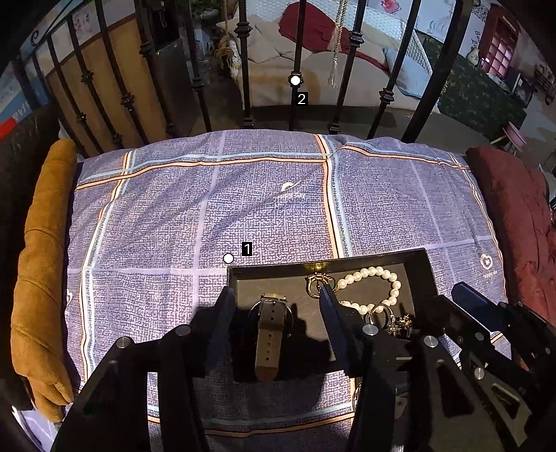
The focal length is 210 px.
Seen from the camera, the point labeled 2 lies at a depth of 381 mm.
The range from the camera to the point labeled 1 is 212 mm.
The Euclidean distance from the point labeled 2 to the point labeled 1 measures 411 mm.
